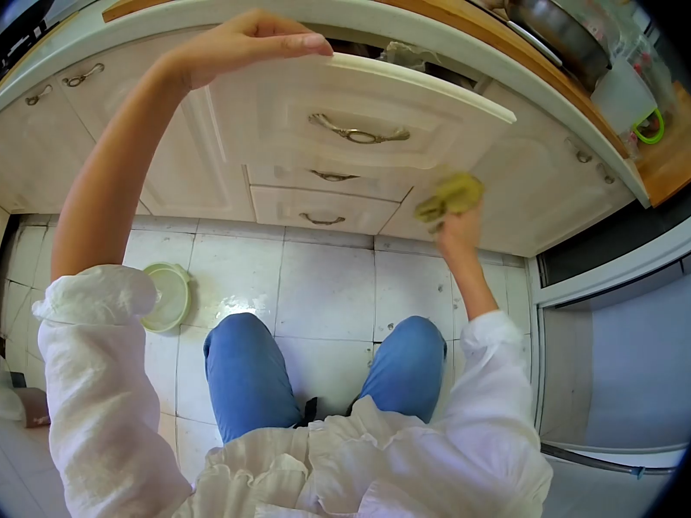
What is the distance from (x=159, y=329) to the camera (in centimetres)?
61.3

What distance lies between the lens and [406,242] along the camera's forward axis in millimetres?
893

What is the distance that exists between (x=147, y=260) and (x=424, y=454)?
89.4 cm

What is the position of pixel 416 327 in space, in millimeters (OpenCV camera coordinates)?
(150, 143, 531)

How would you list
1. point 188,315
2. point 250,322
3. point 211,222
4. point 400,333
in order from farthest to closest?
point 211,222
point 188,315
point 400,333
point 250,322

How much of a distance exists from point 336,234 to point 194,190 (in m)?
0.461

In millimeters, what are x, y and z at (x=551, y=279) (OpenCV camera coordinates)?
(965, 88, 955)

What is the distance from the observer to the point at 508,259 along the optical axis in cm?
100.1

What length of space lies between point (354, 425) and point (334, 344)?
0.508 metres

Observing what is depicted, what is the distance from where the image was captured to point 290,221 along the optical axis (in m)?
0.710

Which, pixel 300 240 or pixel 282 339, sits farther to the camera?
pixel 300 240

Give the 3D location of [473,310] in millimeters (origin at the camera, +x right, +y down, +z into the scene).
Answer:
(212, 83, 394)

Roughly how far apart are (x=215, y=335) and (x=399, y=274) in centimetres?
60.7

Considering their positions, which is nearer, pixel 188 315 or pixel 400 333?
pixel 400 333

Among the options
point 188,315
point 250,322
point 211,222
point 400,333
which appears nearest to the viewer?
point 250,322

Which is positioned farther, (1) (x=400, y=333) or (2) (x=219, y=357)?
(1) (x=400, y=333)

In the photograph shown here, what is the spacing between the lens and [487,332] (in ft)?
1.162

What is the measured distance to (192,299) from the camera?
26.87 inches

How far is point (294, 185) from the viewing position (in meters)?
0.559

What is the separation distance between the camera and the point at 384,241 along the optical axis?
0.900m

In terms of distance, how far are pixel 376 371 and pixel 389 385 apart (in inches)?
2.28

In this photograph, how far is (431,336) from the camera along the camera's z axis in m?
0.522

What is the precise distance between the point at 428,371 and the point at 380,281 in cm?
40.4
